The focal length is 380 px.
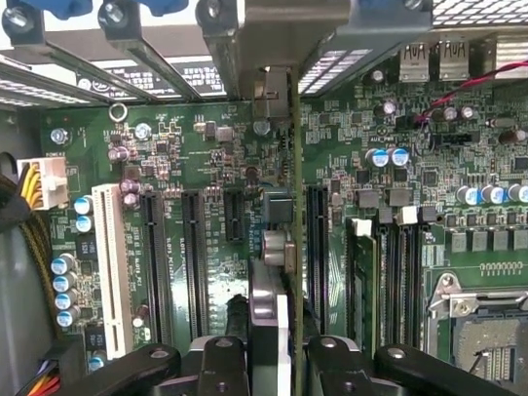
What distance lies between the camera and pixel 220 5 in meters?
0.077

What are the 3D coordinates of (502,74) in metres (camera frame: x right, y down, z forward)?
(0.100, -0.052, 0.164)

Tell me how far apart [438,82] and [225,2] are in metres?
0.141

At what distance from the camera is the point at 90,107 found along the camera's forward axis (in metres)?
0.182

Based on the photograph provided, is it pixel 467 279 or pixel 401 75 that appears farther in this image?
pixel 467 279

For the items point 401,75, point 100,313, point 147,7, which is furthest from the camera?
point 100,313

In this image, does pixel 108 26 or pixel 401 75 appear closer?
pixel 108 26

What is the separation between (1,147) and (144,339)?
11.5cm

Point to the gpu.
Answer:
[294, 246]

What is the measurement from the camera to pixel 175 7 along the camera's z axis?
72mm

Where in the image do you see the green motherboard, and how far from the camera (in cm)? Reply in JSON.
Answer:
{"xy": [178, 148], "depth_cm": 18.7}

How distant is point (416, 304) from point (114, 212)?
0.520 ft

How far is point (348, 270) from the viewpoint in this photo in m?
0.198

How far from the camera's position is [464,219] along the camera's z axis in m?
0.197

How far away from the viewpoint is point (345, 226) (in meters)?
0.196

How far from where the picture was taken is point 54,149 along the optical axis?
184mm

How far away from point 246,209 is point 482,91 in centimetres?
12.9

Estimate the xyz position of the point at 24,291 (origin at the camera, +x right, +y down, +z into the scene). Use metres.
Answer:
(-0.115, 0.045, 0.178)

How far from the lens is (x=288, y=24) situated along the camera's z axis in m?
0.080
